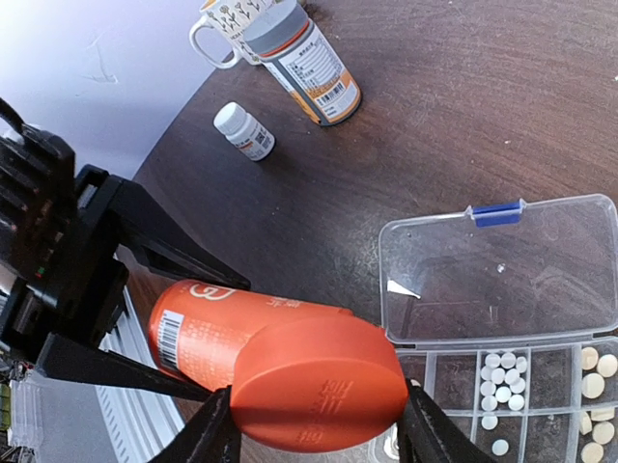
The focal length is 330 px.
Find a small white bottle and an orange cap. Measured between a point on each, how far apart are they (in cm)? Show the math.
Small white bottle: pixel (235, 122), depth ≈ 28.1 cm
Orange cap: pixel (319, 386), depth ≈ 7.4 cm
Gap across the image ≈ 15.3 cm
Depth gap = 28.1 − 7.4 = 20.7 cm
Distance = √(gap across the image² + depth gap²) = √(15.3² + 20.7²) = 25.7 cm
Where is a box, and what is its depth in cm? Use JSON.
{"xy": [516, 277], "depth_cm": 15.1}
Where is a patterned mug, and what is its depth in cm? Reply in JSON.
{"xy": [228, 16], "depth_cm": 34.5}
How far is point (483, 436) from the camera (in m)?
0.124
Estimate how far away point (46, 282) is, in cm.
10.5
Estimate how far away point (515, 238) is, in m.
0.160
